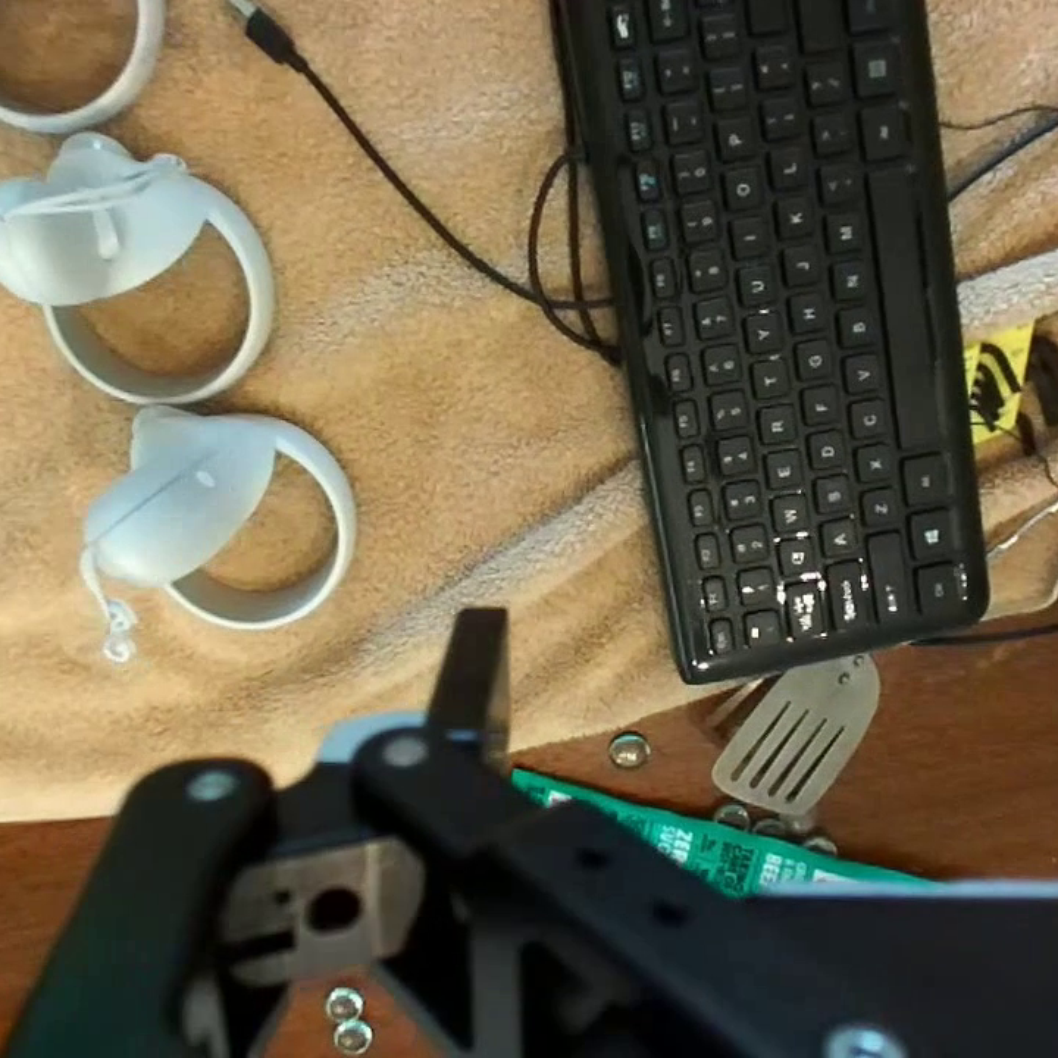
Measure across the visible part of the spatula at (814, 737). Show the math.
Actual span: about 5.5 cm
Edges: (759, 698), (848, 761)
Span in the image = sqrt((848 - 759)^2 + (761 - 698)^2) = 109 px
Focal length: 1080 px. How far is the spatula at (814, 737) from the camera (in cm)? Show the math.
Depth = focal length * actual span / span in the image = 1080 * 5.5 / 109 = 54.5 cm
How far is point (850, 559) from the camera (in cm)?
45.6
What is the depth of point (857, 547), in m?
0.455
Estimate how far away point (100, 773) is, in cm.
50.9
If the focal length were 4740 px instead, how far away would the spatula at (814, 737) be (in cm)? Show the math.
Depth = focal length * actual span / span in the image = 4740 * 5.5 / 109 = 239.2 cm
